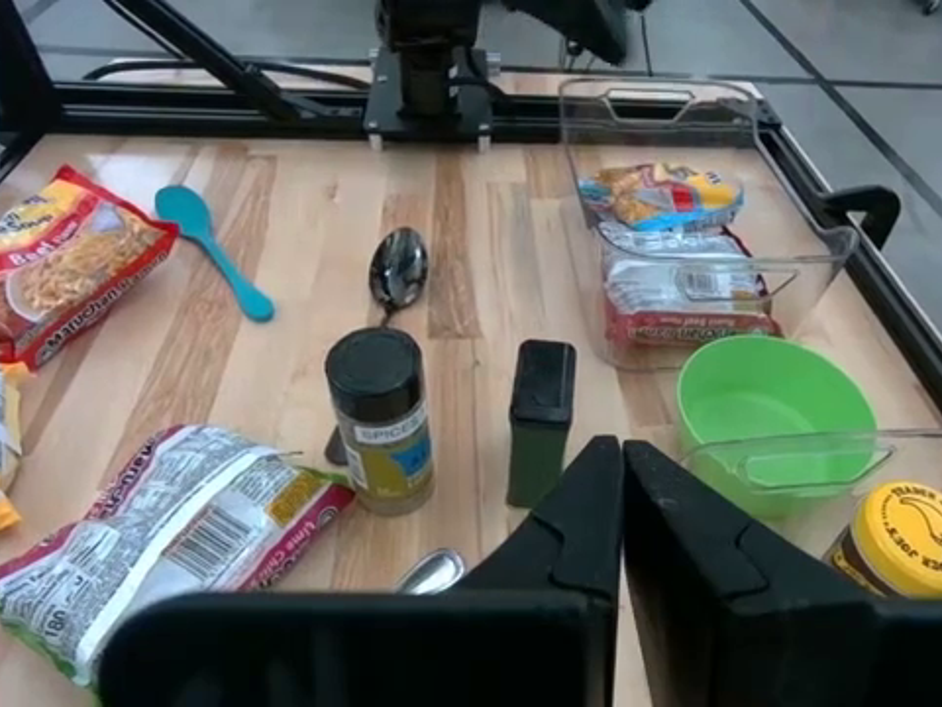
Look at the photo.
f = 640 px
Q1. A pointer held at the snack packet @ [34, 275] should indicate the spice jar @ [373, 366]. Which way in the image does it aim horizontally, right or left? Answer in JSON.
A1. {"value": "right"}

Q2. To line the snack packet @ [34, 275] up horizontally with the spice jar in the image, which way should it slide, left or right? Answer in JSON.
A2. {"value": "right"}

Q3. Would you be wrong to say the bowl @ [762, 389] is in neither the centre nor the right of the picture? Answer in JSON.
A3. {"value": "yes"}

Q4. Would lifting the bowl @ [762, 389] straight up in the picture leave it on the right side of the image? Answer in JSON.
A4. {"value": "yes"}

